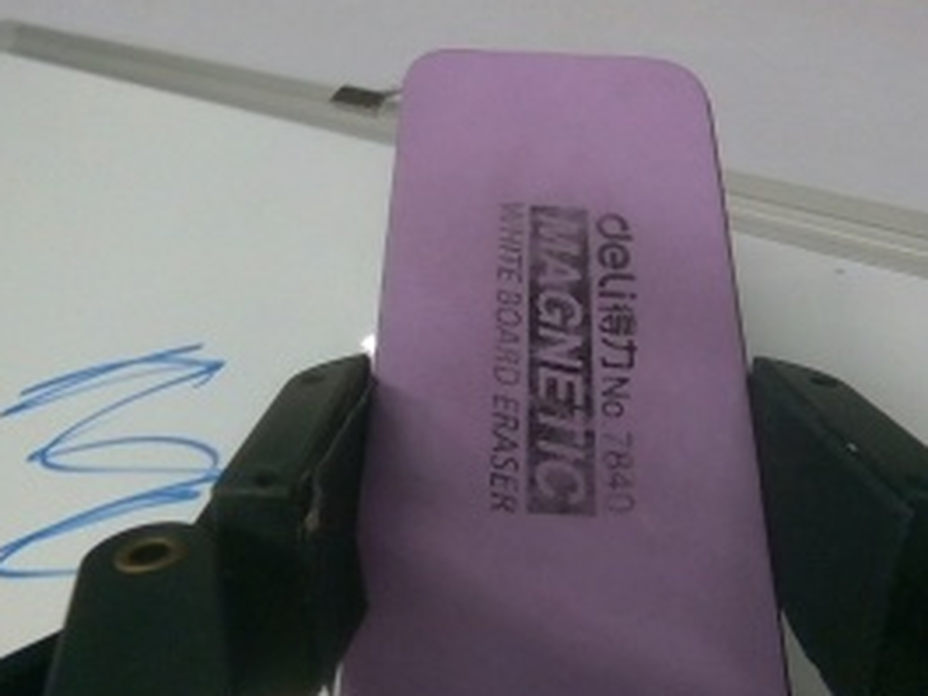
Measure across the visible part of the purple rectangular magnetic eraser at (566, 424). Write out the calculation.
True size ≈ 4.3 cm
Opposite edges: (372, 424), (751, 424)
Size in the image = 751 − 372 = 379 px
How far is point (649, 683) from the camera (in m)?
0.076
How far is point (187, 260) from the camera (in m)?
0.232
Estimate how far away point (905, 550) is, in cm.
6.6
